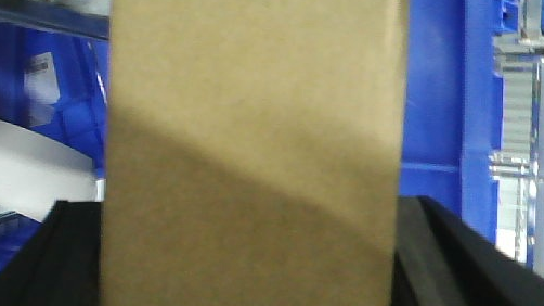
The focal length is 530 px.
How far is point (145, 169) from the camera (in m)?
0.09
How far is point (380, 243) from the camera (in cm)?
8.3
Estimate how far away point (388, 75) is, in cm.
8.5
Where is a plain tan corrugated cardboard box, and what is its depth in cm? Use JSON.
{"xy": [253, 107], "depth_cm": 8.5}
